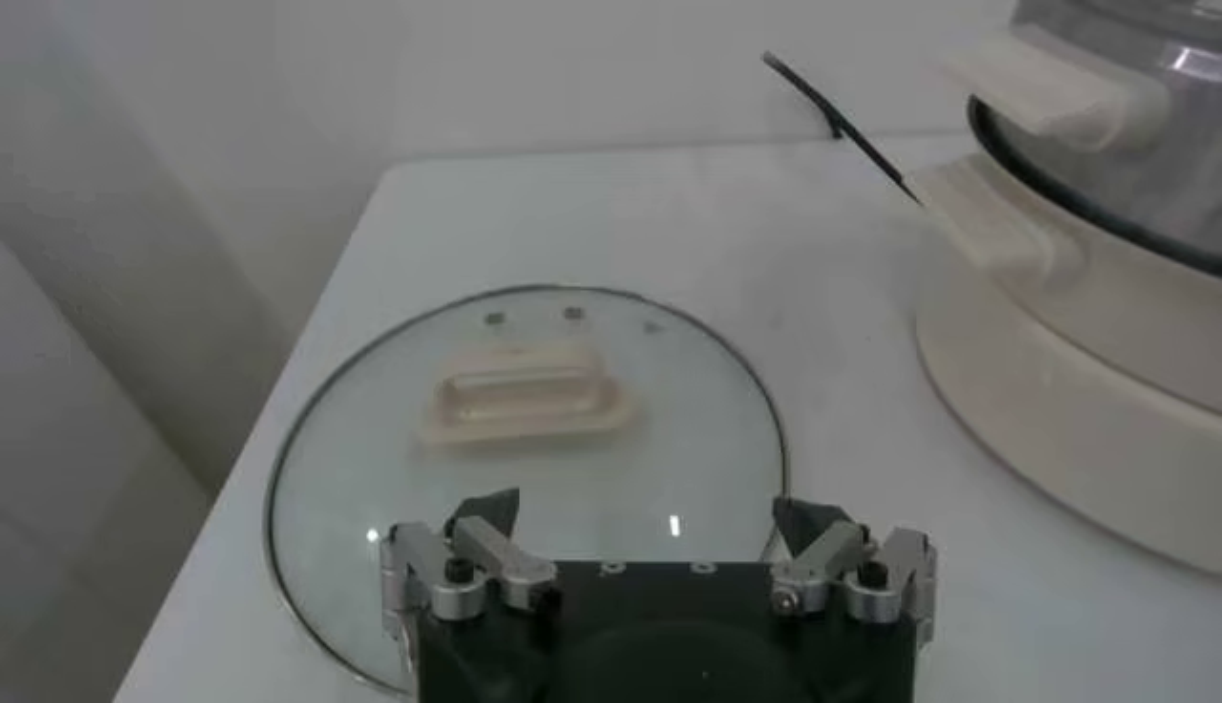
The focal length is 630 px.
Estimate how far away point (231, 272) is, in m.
0.691
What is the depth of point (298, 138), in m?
0.602
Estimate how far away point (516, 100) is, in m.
0.595
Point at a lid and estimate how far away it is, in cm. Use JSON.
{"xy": [566, 394], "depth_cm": 33.0}
